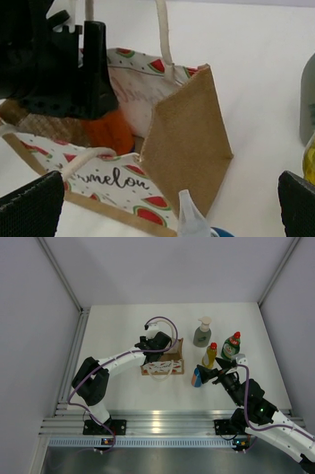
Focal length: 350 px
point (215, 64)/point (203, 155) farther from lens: point (215, 64)
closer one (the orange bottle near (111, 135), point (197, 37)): orange bottle near (111, 135)
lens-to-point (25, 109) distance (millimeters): 390
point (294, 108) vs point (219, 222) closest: point (219, 222)
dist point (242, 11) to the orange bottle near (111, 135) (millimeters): 409
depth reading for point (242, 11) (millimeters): 702
